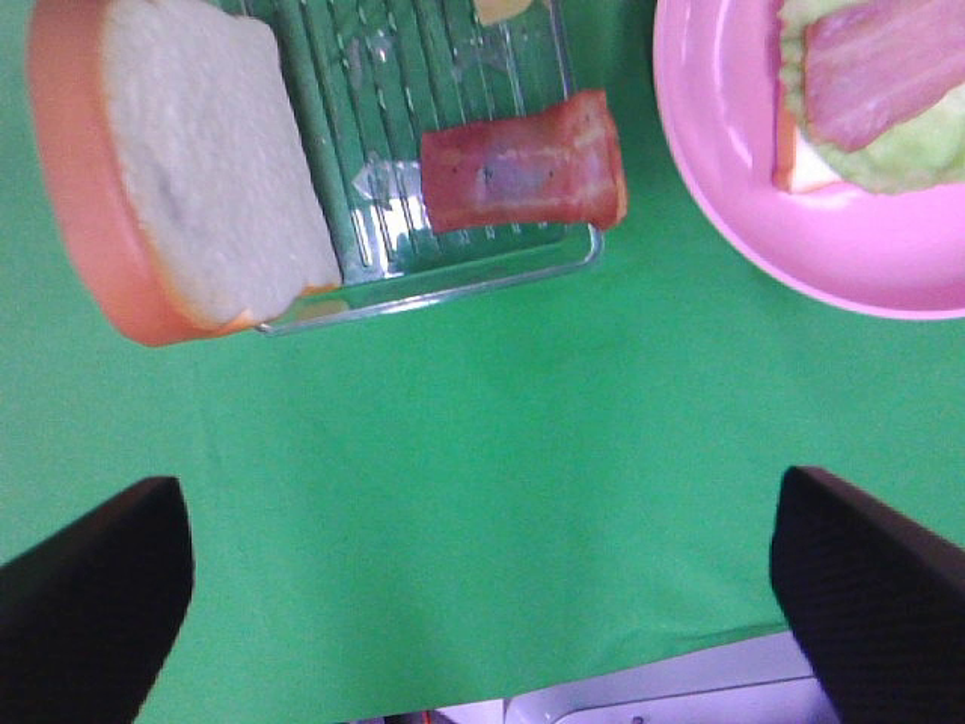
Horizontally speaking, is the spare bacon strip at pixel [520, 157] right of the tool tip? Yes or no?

Yes.

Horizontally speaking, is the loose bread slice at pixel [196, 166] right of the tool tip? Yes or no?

No.

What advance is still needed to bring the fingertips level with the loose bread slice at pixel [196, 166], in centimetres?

10.9 centimetres.

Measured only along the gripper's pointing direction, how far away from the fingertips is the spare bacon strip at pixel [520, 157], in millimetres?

200 millimetres.

